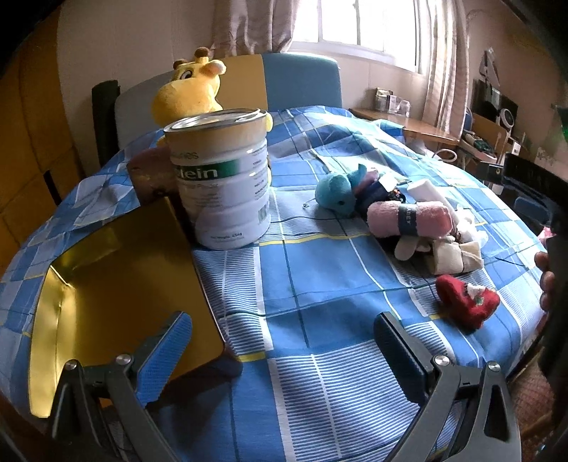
Operator: I'd like the distance from the camera to the open gold box at (117, 284). (Unit: mm) No need to be exact.
Robot: 239
Operator: Are the camera and the white tin at (222, 178) more than 400 millimetres apart? Answer yes or no.
Robot: no
Operator: Report the depth value at pixel (463, 251). (Unit: mm) No need to be exact.
Robot: 237
Operator: Estimate the distance between the camera and pixel (134, 145). (Unit: mm) No need to be exact.
Robot: 609
Operator: Pixel (392, 342) is it farther from camera than pixel (212, 282)? Answer yes or no.
Robot: no
Operator: Looking at this photo, what's the depth of pixel (127, 254), in mm? No need to be exact.
Robot: 278
Operator: Pixel (421, 402) vs pixel (247, 401): is the first one farther from the camera? Answer yes or no.
Robot: no
